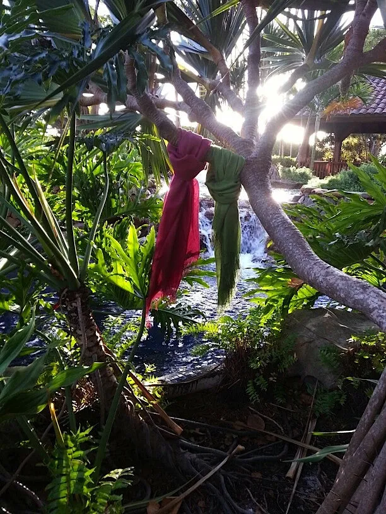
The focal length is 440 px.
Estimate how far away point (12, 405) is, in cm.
125.1
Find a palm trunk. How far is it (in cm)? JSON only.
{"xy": [107, 388], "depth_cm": 194.4}
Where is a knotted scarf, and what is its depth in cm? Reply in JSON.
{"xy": [179, 217], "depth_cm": 188.8}
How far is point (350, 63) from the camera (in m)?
1.864
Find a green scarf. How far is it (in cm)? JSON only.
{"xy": [225, 218], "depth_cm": 181.6}
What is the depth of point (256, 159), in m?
1.755
